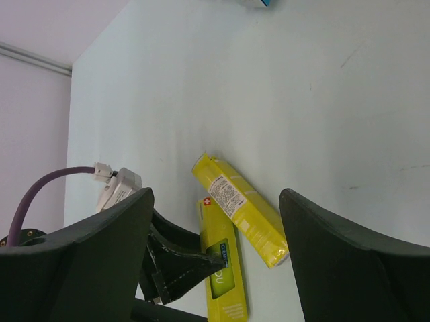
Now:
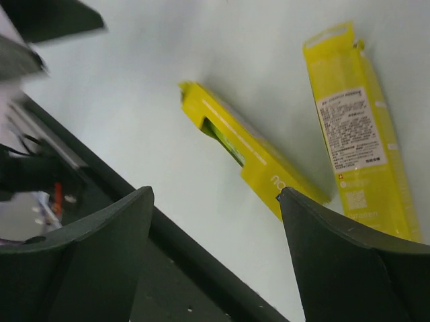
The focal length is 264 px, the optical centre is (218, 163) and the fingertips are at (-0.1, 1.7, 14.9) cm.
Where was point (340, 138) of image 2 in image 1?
[223, 201]
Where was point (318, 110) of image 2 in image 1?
[210, 194]
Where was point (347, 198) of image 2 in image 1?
[241, 227]
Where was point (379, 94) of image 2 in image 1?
[234, 173]
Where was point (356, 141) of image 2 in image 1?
[230, 198]
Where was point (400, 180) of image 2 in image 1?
[259, 205]
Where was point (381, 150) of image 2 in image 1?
[242, 196]
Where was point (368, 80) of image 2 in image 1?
[224, 170]
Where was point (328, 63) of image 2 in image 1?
[203, 171]
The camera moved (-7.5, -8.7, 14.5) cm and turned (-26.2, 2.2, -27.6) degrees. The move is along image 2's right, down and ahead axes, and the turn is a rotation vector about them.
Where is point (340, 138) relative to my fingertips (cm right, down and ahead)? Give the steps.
Match in image 1: (223, 201)
Lens distortion: small
Corrected for the turn = (223, 201) rotated by (26.2, -2.2, 27.6) degrees = (224, 77)
Parallax in x = 224 - 340 = -116 px
Pixels from centre = 224 - 218 = 6 px
Depth = (focal length · move right - pixels from centre · move ahead) / parallax = (264 · (-7.5) - 6 · 14.5) / (-116) = (-1980 - 87) / (-116) = -2067 / (-116) = 17.8 cm
Right of the camera = (x - centre x) · depth / focal length = (340 - 218) · 17.8 / 264 = 8.2 cm
Down from the camera = (y - centre y) · depth / focal length = (138 - 163) · 17.8 / 264 = -1.7 cm
Offset = (right, down, depth) - fingertips = (8.2, -1.7, 17.8) - (-0.1, 1.7, 14.9) = (8.3, -3.4, 2.9) cm
Between the fingers? no
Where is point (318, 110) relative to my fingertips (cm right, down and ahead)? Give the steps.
Match in image 1: (210, 194)
Lens distortion: small
Corrected for the turn = (210, 194) rotated by (26.2, -2.2, 27.6) degrees = (215, 64)
Parallax in x = 215 - 318 = -103 px
Pixels from centre = 215 - 218 = -3 px
Depth = (focal length · move right - pixels from centre · move ahead) / parallax = (264 · (-7.5) - (-3) · 14.5) / (-103) = (-1980 - (-43.5)) / (-103) = -1936.5 / (-103) = 18.8 cm
Right of the camera = (x - centre x) · depth / focal length = (318 - 218) · 18.8 / 264 = 7.1 cm
Down from the camera = (y - centre y) · depth / focal length = (110 - 163) · 18.8 / 264 = -3.8 cm
Offset = (right, down, depth) - fingertips = (7.1, -3.8, 18.8) - (-0.1, 1.7, 14.9) = (7.2, -5.5, 3.9) cm
Between the fingers? no
